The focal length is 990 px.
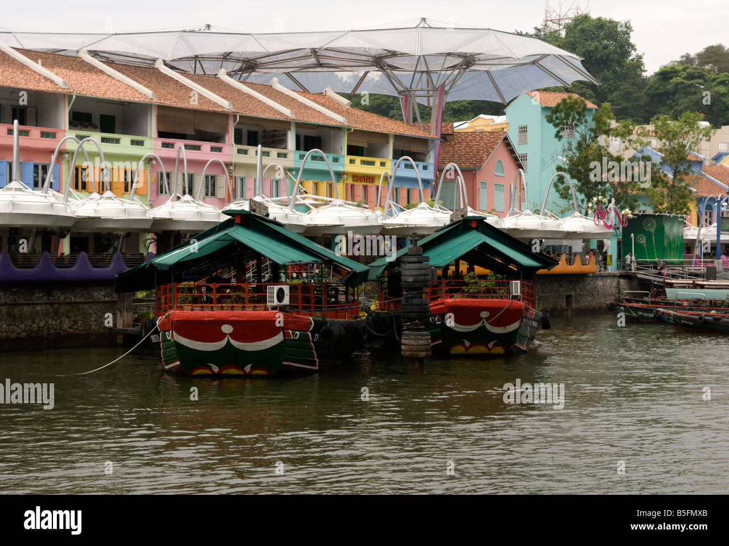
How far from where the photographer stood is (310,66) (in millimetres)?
69504

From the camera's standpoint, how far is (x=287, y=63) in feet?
229

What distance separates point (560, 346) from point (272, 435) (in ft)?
69.4

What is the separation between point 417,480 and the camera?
17.7 meters

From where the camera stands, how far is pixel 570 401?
26103mm

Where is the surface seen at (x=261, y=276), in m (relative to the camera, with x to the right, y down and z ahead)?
(-3.52, 0.11, 33.88)

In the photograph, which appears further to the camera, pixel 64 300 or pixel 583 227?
pixel 583 227

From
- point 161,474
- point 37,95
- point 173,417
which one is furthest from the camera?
point 37,95

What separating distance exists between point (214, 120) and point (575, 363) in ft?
99.1

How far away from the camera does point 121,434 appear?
21616mm

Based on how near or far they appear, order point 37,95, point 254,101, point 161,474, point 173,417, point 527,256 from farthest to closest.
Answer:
point 254,101, point 37,95, point 527,256, point 173,417, point 161,474

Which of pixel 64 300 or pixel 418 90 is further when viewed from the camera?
pixel 418 90

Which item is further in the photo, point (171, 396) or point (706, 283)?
point (706, 283)

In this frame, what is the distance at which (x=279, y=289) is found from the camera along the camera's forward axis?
27581 mm

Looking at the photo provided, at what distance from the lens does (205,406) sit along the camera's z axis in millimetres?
24770

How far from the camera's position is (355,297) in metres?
35.4

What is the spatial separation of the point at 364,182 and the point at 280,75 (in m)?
15.4

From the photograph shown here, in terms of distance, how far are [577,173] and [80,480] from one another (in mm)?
55415

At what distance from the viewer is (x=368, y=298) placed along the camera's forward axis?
45437 mm

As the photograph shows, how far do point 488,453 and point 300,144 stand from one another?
45.5 m

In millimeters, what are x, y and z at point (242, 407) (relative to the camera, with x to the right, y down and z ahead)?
(-3046, 3359, 24644)

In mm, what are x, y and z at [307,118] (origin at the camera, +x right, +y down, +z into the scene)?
(-3559, -9650, 61442)

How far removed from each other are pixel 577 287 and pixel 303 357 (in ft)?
117
